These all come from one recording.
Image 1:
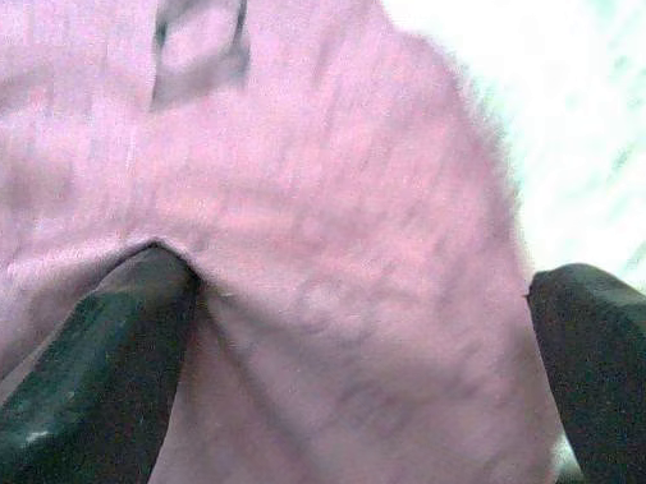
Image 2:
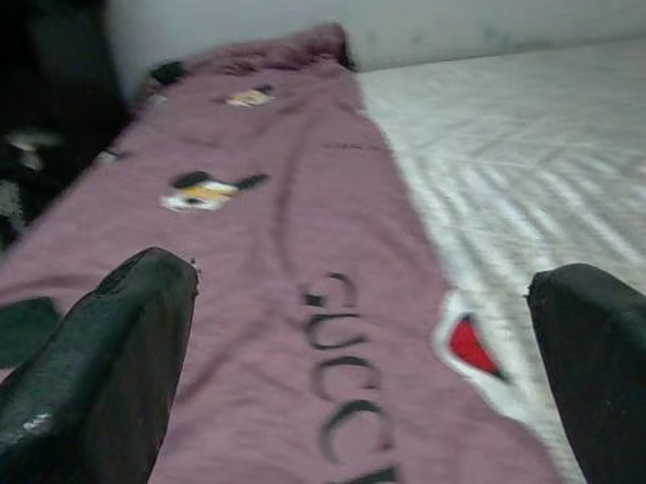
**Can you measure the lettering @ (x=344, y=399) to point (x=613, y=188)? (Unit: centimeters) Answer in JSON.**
{"value_cm": 45}

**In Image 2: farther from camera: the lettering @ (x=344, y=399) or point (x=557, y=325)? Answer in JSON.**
{"value": "lettering @ (x=344, y=399)"}

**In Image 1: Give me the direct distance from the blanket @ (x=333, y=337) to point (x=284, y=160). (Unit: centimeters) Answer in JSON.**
{"value_cm": 4}

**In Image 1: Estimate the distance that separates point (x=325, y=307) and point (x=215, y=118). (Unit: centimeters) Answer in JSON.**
{"value_cm": 5}

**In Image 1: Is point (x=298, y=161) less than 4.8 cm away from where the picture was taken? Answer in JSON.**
{"value": false}

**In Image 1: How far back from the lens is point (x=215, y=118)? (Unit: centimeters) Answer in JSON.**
{"value_cm": 12}

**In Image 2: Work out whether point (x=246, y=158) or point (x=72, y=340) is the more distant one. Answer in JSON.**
{"value": "point (x=246, y=158)"}

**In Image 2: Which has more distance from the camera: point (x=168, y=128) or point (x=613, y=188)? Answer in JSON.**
{"value": "point (x=168, y=128)"}

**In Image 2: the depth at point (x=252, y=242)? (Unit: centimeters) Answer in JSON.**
{"value_cm": 51}

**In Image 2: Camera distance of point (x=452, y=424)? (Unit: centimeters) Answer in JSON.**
{"value_cm": 27}

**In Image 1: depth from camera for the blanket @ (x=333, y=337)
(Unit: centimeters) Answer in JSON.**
{"value_cm": 10}

